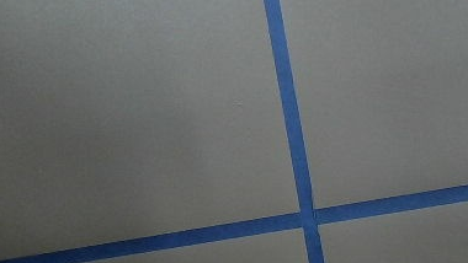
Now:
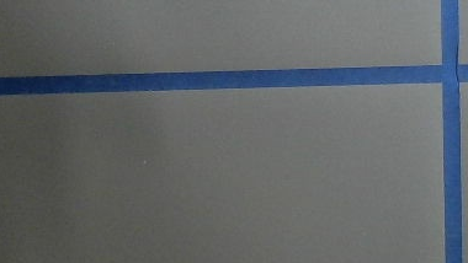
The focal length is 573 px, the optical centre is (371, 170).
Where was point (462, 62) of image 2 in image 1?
[317, 206]
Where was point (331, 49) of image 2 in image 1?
[204, 211]
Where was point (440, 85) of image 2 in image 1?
[301, 230]
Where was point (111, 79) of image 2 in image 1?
[33, 260]
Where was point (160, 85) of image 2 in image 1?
[71, 260]
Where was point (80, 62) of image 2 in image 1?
[8, 248]
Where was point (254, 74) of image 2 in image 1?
[144, 241]
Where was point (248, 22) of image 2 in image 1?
[133, 198]
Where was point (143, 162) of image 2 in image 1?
out of view
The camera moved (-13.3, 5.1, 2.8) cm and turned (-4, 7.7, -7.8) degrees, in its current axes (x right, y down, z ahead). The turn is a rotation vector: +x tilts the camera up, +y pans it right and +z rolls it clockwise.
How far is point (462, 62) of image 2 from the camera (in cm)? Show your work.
Same point in image 1: (317, 206)
Lens distortion: small
With the camera's turn undone = (317, 206) rotated by (4, -7.7, 7.8) degrees = (236, 153)
Disparity in x = 236 − 462 = -226 px
Pixels from centre = 236 − 371 = -135 px
Depth = (focal length × move right − pixels from centre × move ahead) / disparity = (573 × (-13.3) − (-135) × 2.8) / (-226) = (-7620.9 − (-378)) / (-226) = -7242.9 / (-226) = 32.0 cm
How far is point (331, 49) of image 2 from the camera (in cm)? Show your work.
Same point in image 1: (204, 211)
Lens distortion: small
With the camera's turn undone = (204, 211) rotated by (4, -7.7, 7.8) degrees = (115, 142)
Disparity in x = 115 − 331 = -216 px
Pixels from centre = 115 − 371 = -256 px
Depth = (focal length × move right − pixels from centre × move ahead) / disparity = (573 × (-13.3) − (-256) × 2.8) / (-216) = (-7620.9 − (-716.8)) / (-216) = -6904.1 / (-216) = 32.0 cm
